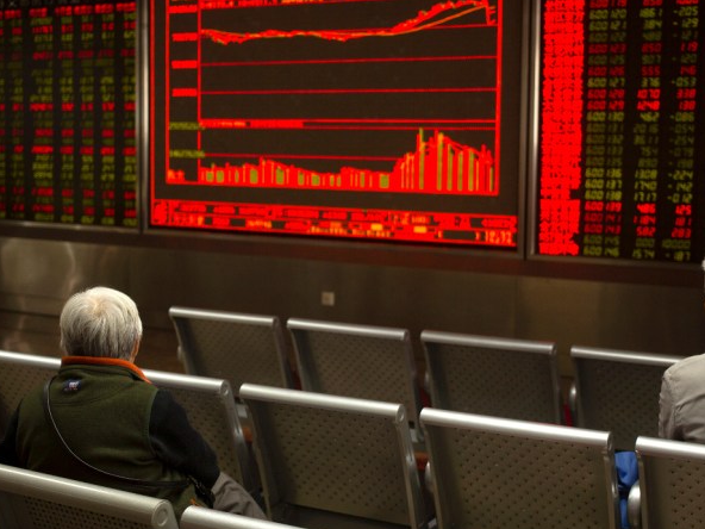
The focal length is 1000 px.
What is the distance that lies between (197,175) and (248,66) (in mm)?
783

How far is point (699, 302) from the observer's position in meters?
5.00

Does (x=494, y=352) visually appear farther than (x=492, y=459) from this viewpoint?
Yes

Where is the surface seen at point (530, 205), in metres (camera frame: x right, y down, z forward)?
(0.95, -0.32, 5.35)

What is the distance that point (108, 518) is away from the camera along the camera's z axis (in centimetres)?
169

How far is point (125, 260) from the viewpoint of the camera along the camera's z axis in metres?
6.69

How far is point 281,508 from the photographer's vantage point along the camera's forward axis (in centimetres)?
263

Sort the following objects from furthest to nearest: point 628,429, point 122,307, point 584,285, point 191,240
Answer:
point 191,240 > point 584,285 > point 628,429 > point 122,307

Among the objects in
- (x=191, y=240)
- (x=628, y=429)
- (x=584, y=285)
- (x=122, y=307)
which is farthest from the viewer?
(x=191, y=240)

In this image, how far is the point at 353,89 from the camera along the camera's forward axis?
584cm

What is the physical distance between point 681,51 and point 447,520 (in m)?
3.34

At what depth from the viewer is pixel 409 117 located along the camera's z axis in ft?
18.6

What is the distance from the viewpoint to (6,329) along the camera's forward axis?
6.79 meters

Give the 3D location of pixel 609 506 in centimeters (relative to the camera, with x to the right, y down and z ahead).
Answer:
(54, 51, 213)

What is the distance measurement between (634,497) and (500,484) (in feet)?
0.95

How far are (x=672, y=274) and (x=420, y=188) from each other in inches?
57.2

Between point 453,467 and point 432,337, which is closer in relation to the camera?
point 453,467

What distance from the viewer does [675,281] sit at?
200 inches

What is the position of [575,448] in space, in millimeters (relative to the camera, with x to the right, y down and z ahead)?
(460, 379, 2070)

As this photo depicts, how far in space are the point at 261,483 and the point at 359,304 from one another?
10.6ft

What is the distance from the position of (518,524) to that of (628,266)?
3.11 meters

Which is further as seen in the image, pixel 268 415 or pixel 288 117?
pixel 288 117

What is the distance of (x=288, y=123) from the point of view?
6051mm
